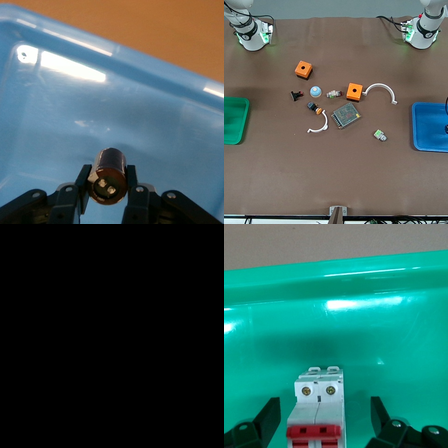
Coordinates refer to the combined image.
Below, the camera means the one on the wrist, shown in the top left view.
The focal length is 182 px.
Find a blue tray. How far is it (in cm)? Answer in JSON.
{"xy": [109, 107], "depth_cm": 19.8}
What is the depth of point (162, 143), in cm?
20.6
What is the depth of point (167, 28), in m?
0.19
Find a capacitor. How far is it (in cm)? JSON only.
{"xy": [108, 176], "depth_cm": 12.7}
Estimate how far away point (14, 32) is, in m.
0.17
